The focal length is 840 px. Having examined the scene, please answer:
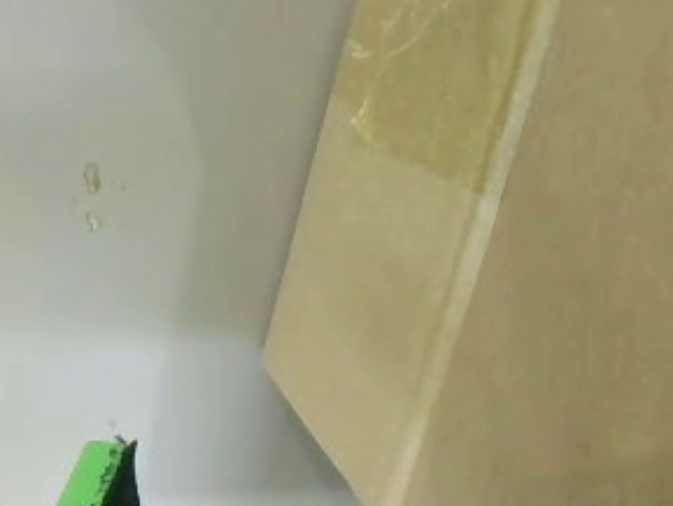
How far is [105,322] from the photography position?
0.280 m

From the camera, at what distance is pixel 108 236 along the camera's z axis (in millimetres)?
269

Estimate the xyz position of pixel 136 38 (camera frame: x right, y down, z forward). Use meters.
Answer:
(-0.061, -0.066, 0.249)

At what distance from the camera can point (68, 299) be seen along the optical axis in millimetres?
271

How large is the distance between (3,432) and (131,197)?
9.7 cm

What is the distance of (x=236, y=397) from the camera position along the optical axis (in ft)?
1.027

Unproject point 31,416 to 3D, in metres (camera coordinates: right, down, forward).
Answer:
(-0.107, 0.057, 0.280)

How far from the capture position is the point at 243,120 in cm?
27.4

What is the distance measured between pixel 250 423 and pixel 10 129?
5.71 inches

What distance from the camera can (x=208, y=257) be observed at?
287mm

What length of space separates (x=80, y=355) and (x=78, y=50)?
0.104 m

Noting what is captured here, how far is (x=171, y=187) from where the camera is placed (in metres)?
0.272

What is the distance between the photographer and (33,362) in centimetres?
27.4

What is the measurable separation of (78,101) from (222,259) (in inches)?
2.96

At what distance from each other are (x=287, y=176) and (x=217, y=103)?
1.44 inches

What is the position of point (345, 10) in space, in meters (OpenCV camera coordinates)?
(0.003, -0.081, 0.274)

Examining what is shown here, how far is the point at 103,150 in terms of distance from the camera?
25.8cm
